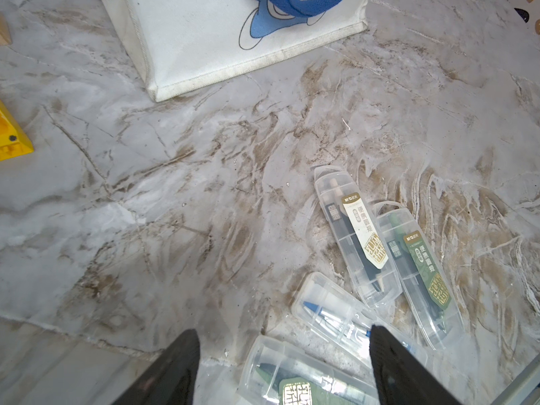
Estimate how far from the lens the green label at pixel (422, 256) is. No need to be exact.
~227 millimetres

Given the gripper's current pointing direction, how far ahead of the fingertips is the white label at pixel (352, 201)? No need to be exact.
~146 millimetres

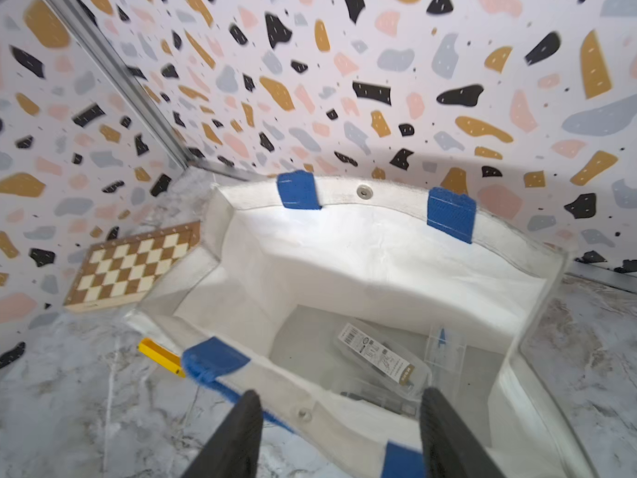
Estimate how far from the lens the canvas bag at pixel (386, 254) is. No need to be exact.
~332 millimetres

